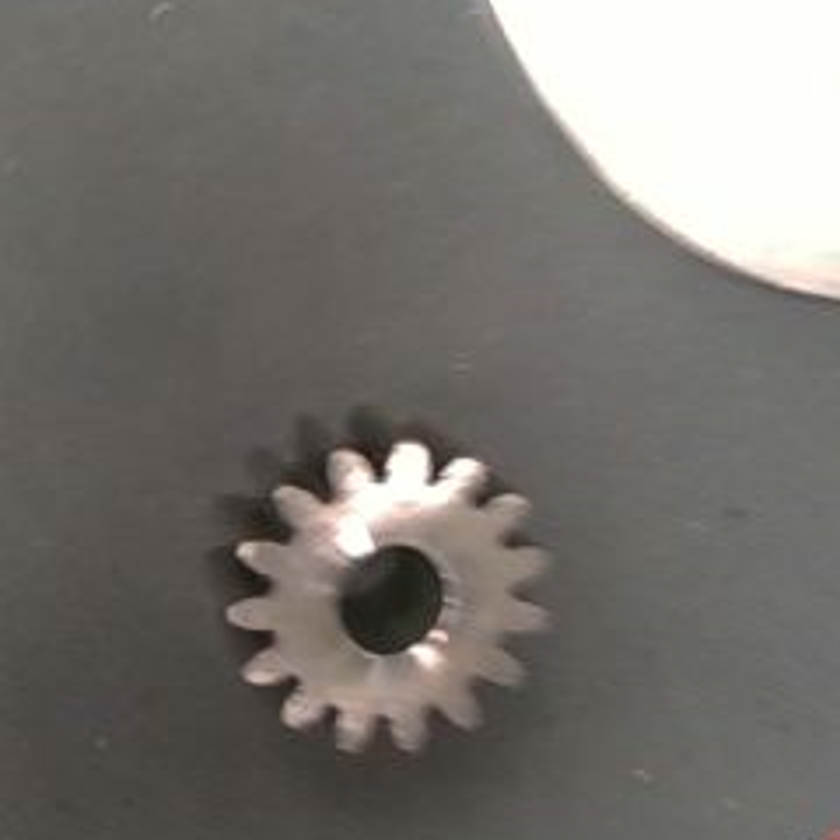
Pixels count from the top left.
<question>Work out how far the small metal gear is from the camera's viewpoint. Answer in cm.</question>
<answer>17.5 cm.</answer>
